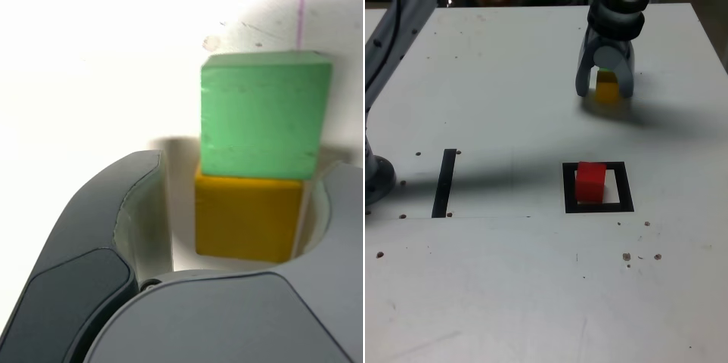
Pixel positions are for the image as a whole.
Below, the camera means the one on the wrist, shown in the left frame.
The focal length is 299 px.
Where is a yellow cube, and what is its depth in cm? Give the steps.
Location: (247, 219)
Edges: (195, 212), (297, 222)
Apparent size = sqrt((297 - 195)^2 + (222 - 212)^2) = 102 px
Physical size: about 3.9 cm
Depth = focal length * physical size / apparent size = 299 * 3.9 / 102 = 11.4 cm
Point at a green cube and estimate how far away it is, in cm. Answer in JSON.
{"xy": [259, 119], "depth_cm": 10.4}
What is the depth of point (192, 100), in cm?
14.2
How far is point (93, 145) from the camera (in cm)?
16.8
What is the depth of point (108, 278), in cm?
6.7
